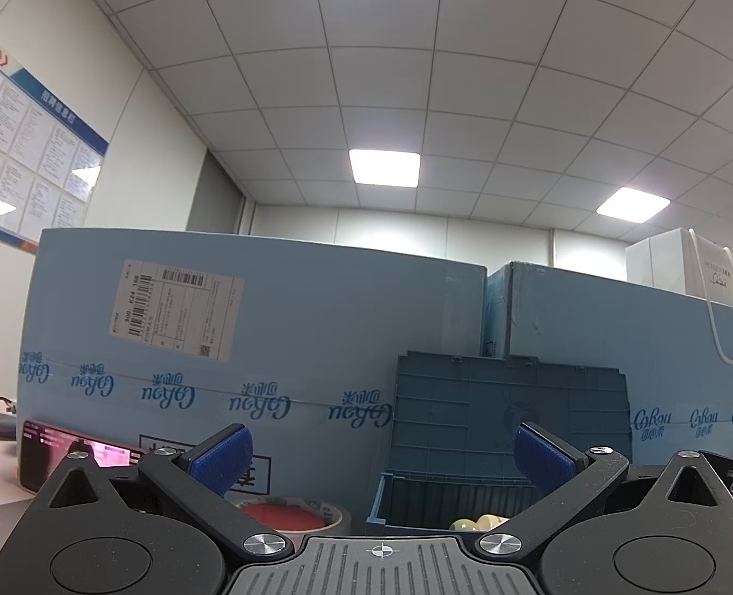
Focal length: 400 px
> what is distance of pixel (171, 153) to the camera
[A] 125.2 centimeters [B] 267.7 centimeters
B
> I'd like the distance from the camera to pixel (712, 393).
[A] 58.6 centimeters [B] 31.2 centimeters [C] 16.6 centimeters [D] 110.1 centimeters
B
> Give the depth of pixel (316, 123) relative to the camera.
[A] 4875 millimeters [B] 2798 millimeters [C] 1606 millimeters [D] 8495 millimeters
B
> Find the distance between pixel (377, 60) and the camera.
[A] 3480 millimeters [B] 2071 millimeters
B
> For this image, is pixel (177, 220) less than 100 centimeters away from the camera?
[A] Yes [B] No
B
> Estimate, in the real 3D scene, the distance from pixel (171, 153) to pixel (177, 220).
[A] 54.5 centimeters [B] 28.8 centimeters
A
